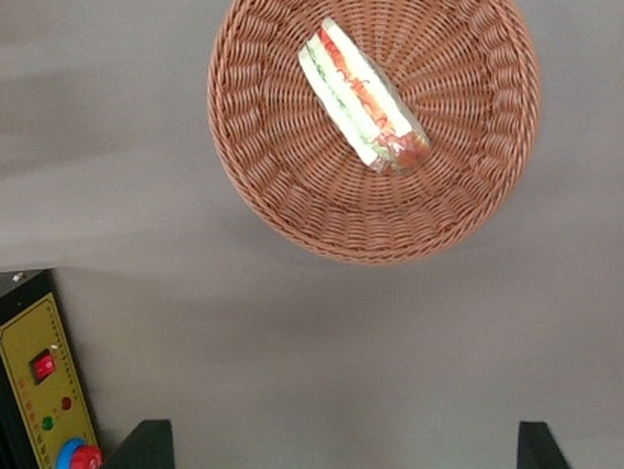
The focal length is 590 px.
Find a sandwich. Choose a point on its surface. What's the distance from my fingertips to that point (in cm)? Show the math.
Where the fingertips would meet: pixel (350, 430), depth: about 16.3 cm
Sandwich: pixel (361, 99), depth: about 46.9 cm
Ahead = object depth - fingertip depth = 46.9 - 16.3 = 30.6 cm
Right of the fingertips: about -1.4 cm
Down from the fingertips: about -16.7 cm
Total distance = sqrt(ahead^2 + right^2 + down^2) = sqrt(30.6^2 + (-1.4)^2 + (-16.7)^2) = 34.9 cm
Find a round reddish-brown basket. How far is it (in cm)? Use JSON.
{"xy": [254, 176], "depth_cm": 55.0}
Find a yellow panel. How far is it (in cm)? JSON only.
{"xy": [33, 378], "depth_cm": 56.9}
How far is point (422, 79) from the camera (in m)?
0.546
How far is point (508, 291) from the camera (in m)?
0.628
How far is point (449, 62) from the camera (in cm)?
54.1
